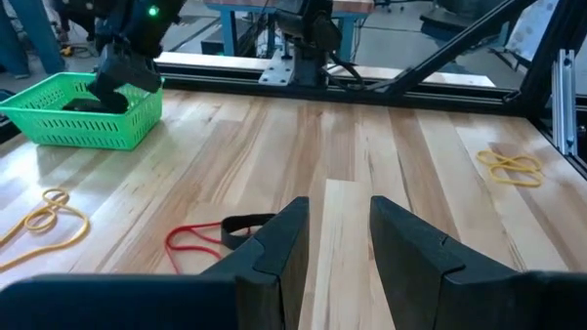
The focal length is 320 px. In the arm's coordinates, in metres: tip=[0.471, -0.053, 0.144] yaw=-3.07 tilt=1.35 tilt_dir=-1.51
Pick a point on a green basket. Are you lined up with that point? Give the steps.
Green basket: pixel (55, 126)
Spot straight below the gripper: below the picture
Gap right in the picture: about -0.312 m
Gap up in the picture: about 0.247 m
Picture right, in the arm's axes = (cos(yaw), sin(yaw)) = (cos(-3.07), sin(-3.07)) = (-0.997, -0.072)
Picture up, in the arm's axes = (-sin(yaw), cos(yaw)) = (0.072, -0.997)
Move = gap right * picture right + gap up * picture up = -0.312 * (-0.997, -0.072) + 0.247 * (0.072, -0.997) = (0.329, -0.224) m
Target = tip + move = (0.471, -0.053) + (0.329, -0.224) = (0.800, -0.277) m
Distance to move = sqrt(0.329^2 + (-0.224)^2) = 0.398 m
Lined up (within 0.02 m)? 0.398 >= 0.02, so no
